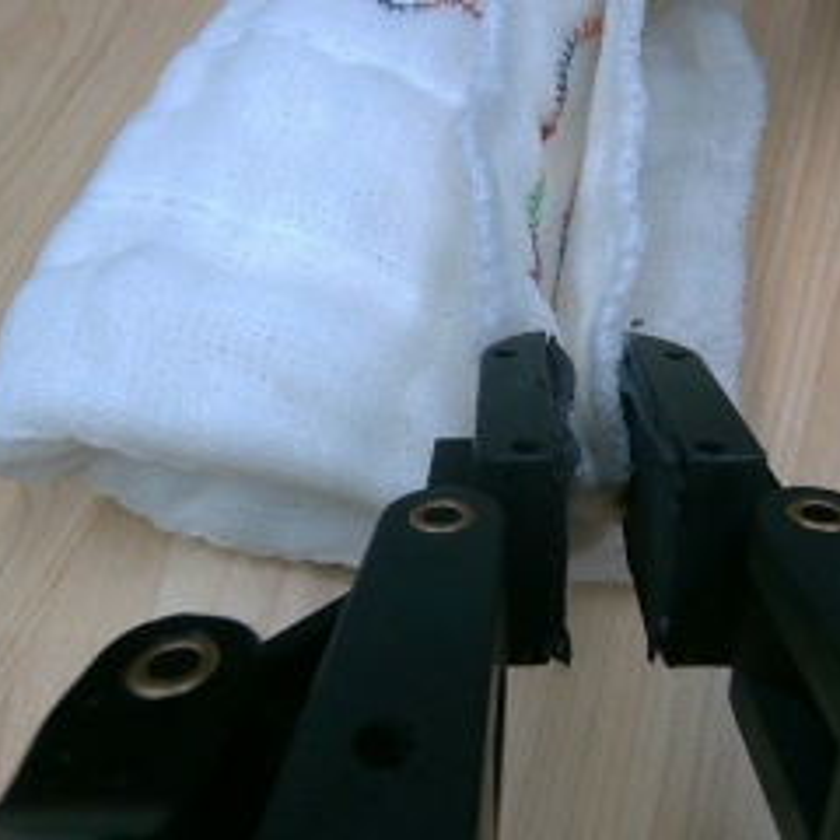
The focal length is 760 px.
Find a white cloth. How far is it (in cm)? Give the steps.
Location: (411, 180)
Edge pixels: (29, 281), (740, 281)
Apparent span = 740 - 29 = 711 px
True span ≈ 13.2 cm
Depth = focal length · true span / apparent span = 760 · 13.2 / 711 = 14.1 cm
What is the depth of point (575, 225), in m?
0.110
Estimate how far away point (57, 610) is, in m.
0.140
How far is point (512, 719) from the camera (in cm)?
12.3
